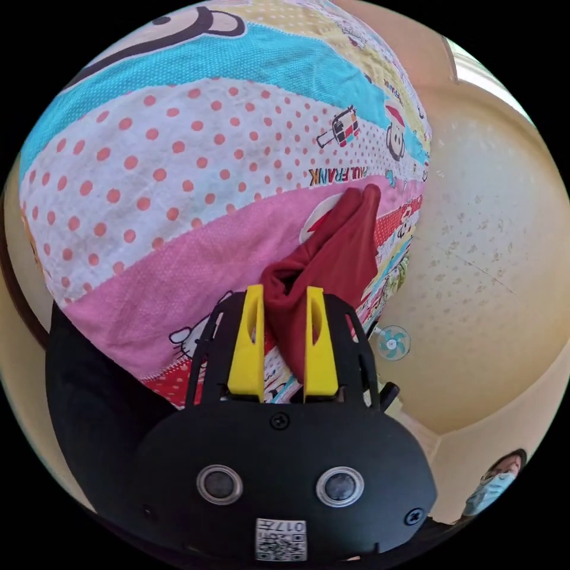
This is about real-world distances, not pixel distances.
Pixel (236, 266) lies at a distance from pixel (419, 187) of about 1212 millimetres.
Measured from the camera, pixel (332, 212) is 232 millimetres away.
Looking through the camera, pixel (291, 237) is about 192 millimetres away.
